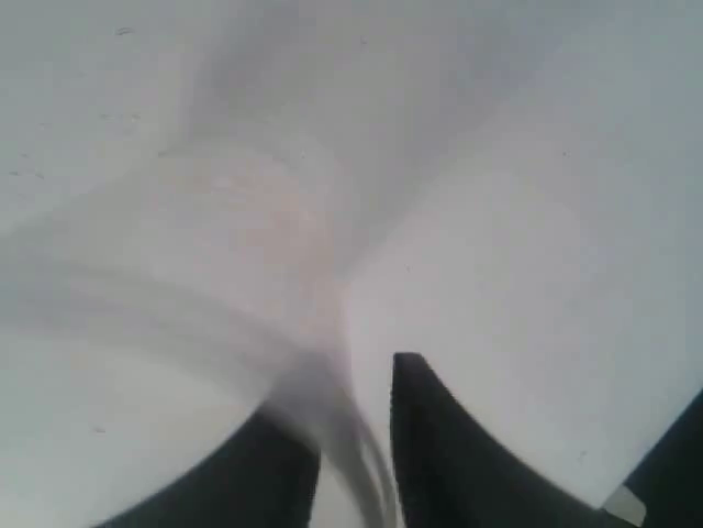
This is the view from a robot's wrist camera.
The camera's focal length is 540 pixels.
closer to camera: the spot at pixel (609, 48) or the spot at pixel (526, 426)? spot at pixel (609, 48)
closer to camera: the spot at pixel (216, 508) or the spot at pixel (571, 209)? spot at pixel (216, 508)
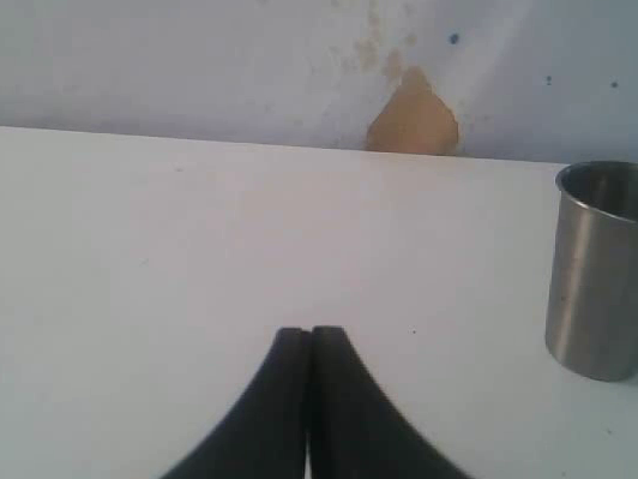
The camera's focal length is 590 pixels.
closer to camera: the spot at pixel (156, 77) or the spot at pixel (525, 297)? spot at pixel (525, 297)
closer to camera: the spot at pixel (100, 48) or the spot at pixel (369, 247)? spot at pixel (369, 247)
